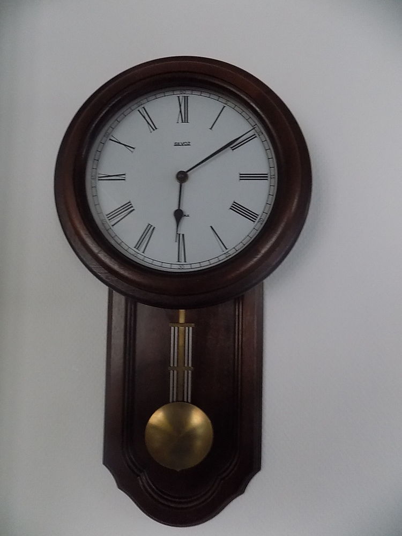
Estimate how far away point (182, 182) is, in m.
0.416
